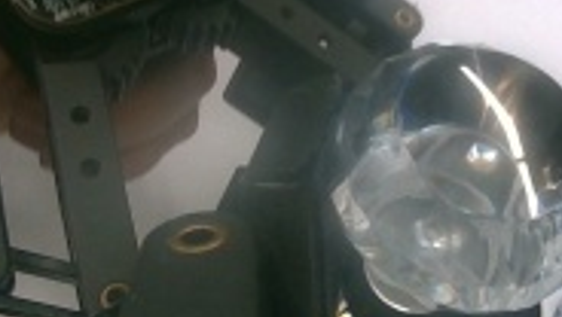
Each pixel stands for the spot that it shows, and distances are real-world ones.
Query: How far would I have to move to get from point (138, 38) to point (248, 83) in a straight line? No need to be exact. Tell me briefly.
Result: About 4 centimeters, straight-line.
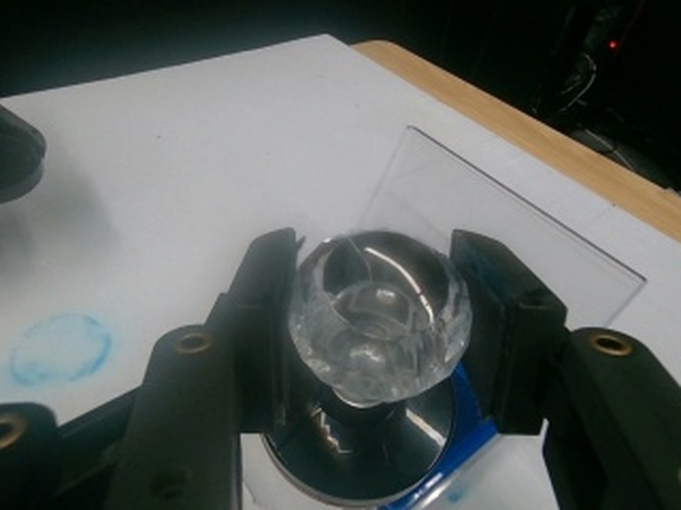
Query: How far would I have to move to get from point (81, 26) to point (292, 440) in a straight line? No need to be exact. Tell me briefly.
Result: About 65 centimeters, straight-line.
